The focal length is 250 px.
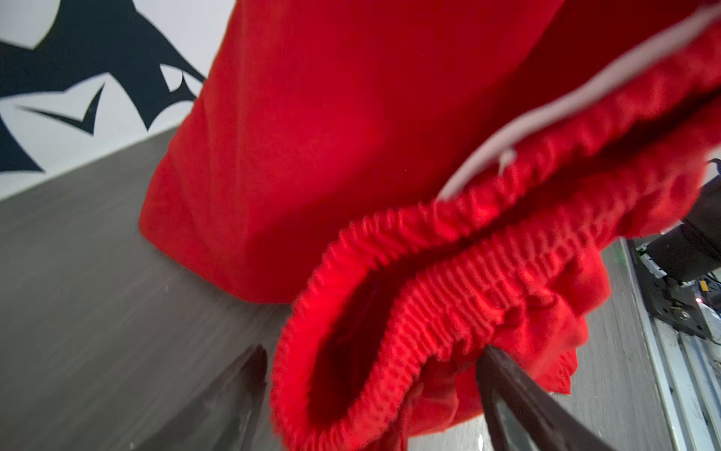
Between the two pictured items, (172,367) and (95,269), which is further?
(95,269)

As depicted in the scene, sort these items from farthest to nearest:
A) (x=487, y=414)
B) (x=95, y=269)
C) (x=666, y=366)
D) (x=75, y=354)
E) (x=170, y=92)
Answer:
(x=170, y=92), (x=666, y=366), (x=95, y=269), (x=75, y=354), (x=487, y=414)

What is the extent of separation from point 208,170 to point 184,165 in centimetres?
3.1

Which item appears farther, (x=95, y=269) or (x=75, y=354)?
(x=95, y=269)

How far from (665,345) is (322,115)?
1.619 feet

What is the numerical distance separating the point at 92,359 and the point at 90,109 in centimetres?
31.0

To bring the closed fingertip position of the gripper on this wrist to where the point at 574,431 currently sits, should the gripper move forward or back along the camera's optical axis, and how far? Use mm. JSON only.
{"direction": "back", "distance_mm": 36}

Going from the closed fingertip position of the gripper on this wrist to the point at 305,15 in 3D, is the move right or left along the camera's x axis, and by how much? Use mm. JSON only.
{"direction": "left", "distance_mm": 21}

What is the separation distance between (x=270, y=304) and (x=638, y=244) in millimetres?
552

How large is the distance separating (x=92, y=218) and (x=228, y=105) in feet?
0.93

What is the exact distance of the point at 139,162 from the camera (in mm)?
342

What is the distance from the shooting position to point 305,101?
10.1 centimetres

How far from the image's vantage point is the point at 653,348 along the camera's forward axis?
315mm

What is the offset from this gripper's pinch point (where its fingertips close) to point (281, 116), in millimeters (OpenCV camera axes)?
(-36, -91, 13)

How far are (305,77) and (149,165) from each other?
0.37 metres

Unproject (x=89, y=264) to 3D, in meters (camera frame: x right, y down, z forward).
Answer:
(-0.274, 0.044, 0.248)

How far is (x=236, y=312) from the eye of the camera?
0.25 metres

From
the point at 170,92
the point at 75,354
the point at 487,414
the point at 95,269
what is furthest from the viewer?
the point at 170,92

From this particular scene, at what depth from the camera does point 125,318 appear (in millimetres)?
225

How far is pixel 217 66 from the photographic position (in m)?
0.13

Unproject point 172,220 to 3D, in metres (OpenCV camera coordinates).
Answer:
(-0.177, 0.003, 0.228)

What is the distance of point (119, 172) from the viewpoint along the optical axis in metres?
0.33

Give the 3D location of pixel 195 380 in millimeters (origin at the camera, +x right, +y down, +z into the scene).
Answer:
(-142, 126, 207)

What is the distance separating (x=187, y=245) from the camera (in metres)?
0.23

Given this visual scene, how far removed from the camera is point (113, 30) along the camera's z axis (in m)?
0.32

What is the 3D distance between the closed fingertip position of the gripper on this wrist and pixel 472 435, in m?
0.20

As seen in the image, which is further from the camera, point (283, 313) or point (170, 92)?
point (170, 92)
